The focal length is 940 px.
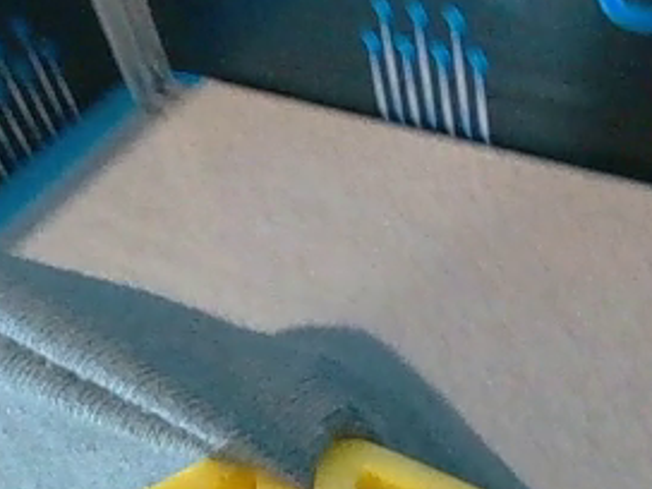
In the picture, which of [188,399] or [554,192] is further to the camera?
[554,192]

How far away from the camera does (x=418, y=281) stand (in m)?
0.752

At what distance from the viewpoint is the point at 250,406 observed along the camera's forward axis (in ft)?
0.307

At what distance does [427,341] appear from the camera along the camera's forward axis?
0.709m

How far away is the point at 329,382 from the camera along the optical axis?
0.322ft

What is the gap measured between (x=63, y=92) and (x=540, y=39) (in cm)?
53.0

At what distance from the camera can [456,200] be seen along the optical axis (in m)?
0.813

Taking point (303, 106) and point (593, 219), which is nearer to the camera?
point (593, 219)

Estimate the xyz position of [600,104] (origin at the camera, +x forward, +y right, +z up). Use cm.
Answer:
(76.8, 22.5, 11.6)

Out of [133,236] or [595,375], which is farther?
[133,236]

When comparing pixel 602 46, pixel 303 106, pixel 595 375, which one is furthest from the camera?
pixel 303 106

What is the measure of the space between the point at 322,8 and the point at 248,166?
0.168m

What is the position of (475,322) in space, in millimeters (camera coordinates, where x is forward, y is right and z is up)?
(713, 111, -56)

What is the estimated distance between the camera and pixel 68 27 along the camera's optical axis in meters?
0.994

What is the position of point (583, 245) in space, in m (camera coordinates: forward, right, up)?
(0.745, 0.201, 0.000)

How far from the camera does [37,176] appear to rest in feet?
3.305

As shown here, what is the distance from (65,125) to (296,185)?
0.317 metres

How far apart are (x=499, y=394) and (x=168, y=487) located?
60.3 centimetres

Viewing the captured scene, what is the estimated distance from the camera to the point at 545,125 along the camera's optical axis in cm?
81.7

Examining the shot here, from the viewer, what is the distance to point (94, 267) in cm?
84.5

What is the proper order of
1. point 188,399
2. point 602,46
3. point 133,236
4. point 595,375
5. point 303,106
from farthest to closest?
point 303,106 > point 133,236 > point 602,46 > point 595,375 > point 188,399

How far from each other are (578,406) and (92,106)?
652 millimetres

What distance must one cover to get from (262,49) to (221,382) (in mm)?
893
